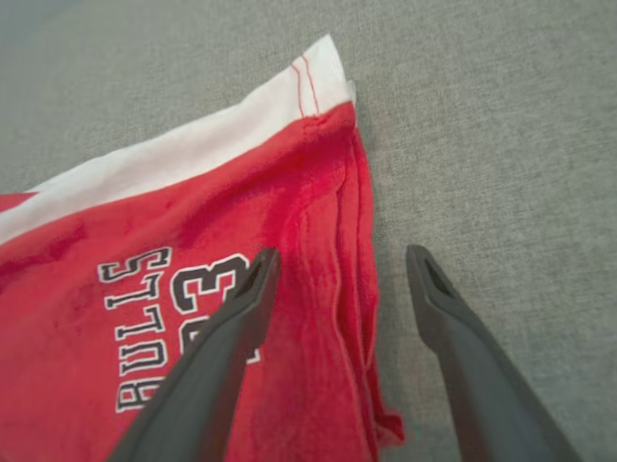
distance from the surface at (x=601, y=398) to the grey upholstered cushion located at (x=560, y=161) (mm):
71
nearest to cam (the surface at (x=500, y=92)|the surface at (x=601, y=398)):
surface at (x=601, y=398)
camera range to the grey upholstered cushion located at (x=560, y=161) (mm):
95
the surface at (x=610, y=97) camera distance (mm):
95
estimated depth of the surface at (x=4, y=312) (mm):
134
